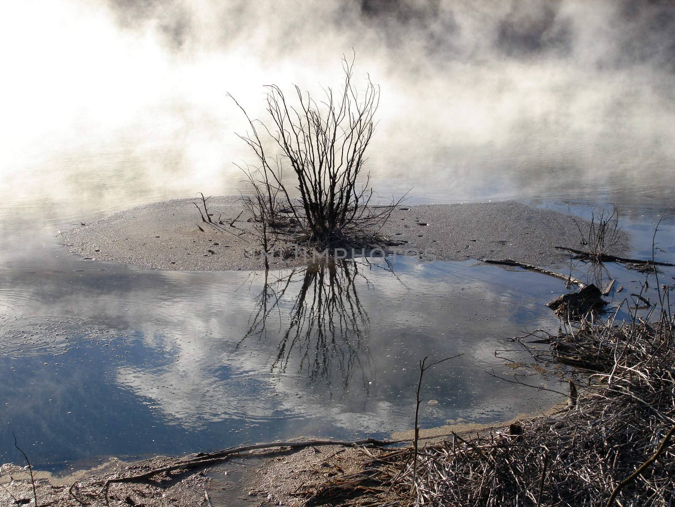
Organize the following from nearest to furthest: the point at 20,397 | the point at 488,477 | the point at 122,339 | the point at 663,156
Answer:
the point at 488,477, the point at 20,397, the point at 122,339, the point at 663,156

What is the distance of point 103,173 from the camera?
10.2 m

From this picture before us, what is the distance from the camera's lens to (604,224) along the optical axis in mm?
5746

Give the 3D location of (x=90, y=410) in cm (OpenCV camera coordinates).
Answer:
(-134, 85, 342)

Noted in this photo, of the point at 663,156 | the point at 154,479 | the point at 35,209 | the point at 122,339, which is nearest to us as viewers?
the point at 154,479

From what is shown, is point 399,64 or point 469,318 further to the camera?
point 399,64

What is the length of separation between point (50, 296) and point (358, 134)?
315cm

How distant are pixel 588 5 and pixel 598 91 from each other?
138 inches

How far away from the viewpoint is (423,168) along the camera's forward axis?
1055cm

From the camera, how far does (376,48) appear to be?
2298cm

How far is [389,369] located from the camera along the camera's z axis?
383cm

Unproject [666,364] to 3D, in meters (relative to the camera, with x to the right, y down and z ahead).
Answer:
(1.46, 0.50, 2.81)

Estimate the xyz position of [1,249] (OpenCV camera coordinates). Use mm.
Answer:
(-3318, -35, 6227)

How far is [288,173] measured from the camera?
10.5 metres

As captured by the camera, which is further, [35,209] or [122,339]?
[35,209]

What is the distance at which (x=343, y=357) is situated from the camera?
398 centimetres

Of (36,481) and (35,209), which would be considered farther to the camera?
(35,209)

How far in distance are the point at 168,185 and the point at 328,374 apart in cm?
623

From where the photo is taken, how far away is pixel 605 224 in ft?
18.9

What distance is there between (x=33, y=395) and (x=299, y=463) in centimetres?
166

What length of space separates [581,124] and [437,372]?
1367 centimetres

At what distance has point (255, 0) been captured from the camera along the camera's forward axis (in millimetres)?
22688

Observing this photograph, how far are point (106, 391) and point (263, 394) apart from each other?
90 cm
